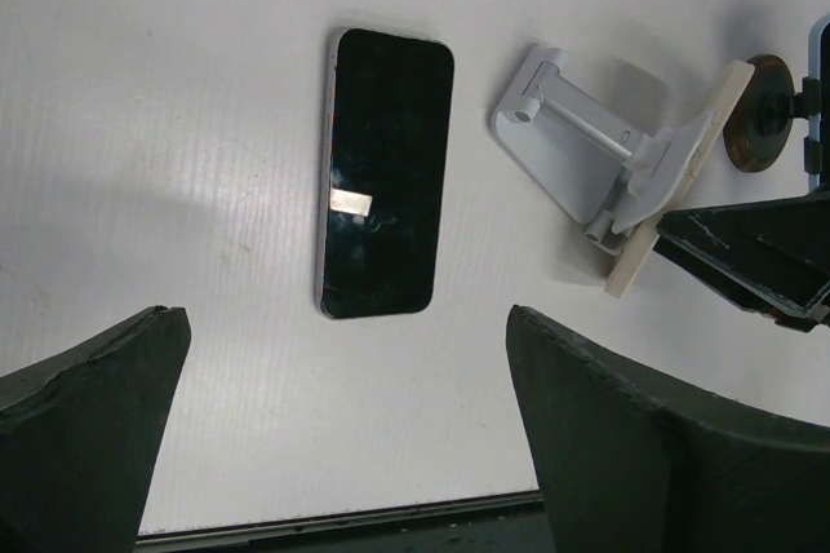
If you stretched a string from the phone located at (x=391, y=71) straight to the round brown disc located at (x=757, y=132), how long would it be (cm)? About 34.6 centimeters.
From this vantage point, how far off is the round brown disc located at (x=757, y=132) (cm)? About 44.3 centimeters.
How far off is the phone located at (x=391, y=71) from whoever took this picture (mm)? About 280 millimeters.
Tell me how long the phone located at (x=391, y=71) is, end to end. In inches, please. About 5.7 inches.
